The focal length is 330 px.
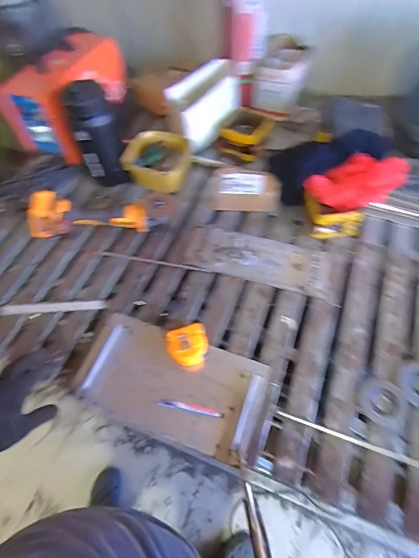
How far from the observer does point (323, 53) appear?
1098mm

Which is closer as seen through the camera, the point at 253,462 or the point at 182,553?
the point at 182,553

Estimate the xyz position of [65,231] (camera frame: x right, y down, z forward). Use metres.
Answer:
(-0.381, -0.125, 0.874)

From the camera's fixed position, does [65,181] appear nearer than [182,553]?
No

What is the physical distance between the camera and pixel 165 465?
135.9 cm

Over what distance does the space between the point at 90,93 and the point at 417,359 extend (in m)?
0.939

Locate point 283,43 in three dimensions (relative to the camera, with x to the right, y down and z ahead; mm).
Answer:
(240, -768, 1075)

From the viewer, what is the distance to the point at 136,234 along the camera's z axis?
2.931 feet

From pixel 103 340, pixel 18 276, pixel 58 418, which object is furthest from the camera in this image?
pixel 58 418

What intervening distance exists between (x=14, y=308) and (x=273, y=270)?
2.104 feet

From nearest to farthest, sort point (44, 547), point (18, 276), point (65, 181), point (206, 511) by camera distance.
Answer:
point (44, 547)
point (18, 276)
point (65, 181)
point (206, 511)

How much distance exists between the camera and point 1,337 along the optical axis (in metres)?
0.774

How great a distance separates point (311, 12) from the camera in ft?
3.327

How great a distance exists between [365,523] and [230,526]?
0.495m

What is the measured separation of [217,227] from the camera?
0.889m

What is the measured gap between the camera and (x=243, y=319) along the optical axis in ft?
2.496

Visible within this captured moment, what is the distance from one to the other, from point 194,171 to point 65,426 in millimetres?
1211

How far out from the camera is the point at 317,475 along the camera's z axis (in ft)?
1.969

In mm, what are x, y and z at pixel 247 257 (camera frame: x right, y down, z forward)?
(94, -54, 821)

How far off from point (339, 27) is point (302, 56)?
12.9 centimetres

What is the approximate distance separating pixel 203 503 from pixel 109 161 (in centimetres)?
127.2

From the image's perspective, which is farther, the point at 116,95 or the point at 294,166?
the point at 116,95

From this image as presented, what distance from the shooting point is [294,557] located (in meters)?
1.175
